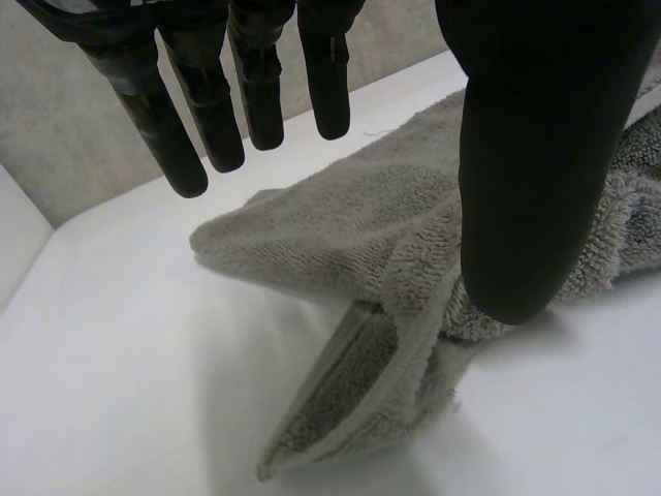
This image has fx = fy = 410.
please estimate depth for the surface at x=300, y=90
Give it in inches. Answer: 26.2 inches
please estimate depth for the surface at x=107, y=370
Give it in inches. Answer: 10.3 inches
please estimate depth for the surface at x=405, y=18
Give it in inches. Answer: 26.5 inches
